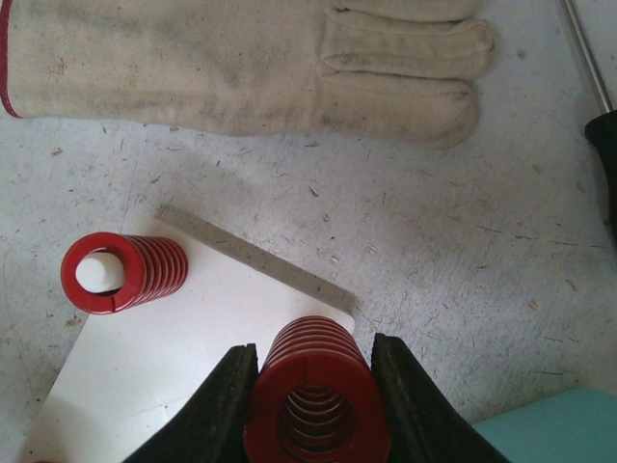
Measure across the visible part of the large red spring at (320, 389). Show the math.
Physical size ≈ 2.7 cm
Edges: (254, 389), (379, 389)
Apparent size = 379 − 254 = 125 px
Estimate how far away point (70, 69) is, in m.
0.184
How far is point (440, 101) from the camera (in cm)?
18.4
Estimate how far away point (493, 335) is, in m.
0.198
